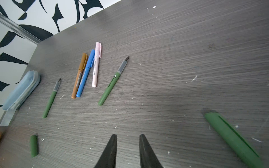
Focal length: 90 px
(1) how far sideways is the green cap at (x=231, y=138) from the tool tip
[millimetres]
Solution: To be in line with the green cap at (x=231, y=138), the fingertips should slide 115 millimeters right.
(2) Robot, how far forward along the gripper's pointing direction is the green cap at (x=231, y=138) from your fingertips in millimetres?
Solution: Along the tool axis, the green cap at (x=231, y=138) sits beyond the tool tip by 8 millimeters.
